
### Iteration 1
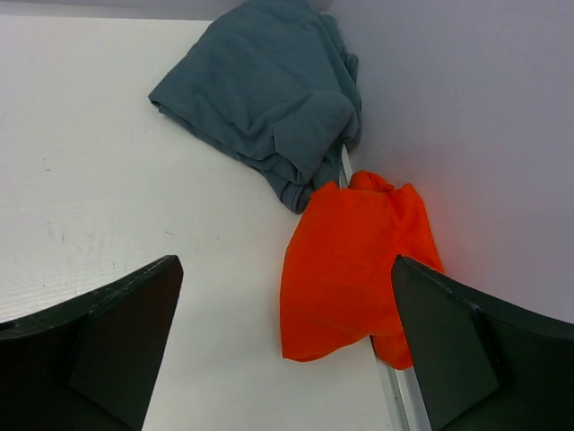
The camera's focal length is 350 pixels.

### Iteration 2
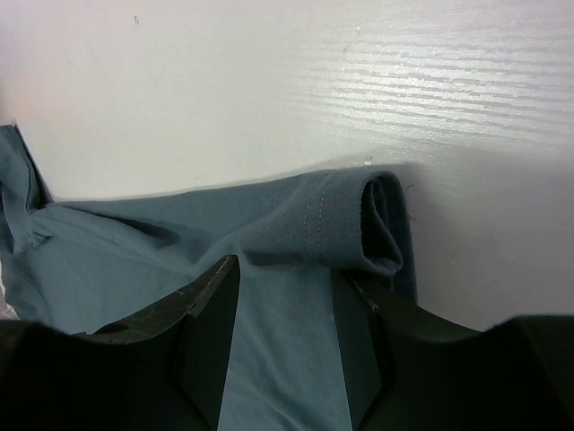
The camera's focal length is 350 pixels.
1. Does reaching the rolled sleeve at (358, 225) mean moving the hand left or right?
right
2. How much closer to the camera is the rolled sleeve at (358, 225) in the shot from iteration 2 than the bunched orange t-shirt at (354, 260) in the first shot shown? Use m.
0.211 metres
